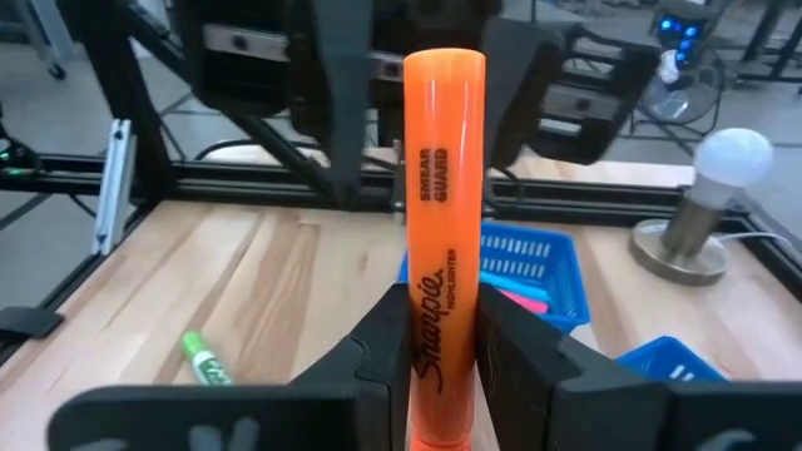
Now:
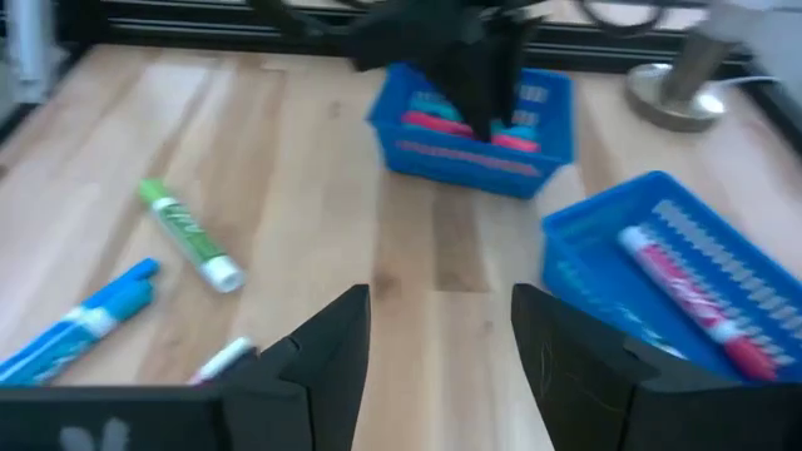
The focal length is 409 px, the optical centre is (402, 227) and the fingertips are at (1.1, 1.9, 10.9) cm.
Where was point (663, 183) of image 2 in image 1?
[674, 348]
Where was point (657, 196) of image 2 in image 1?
[669, 360]
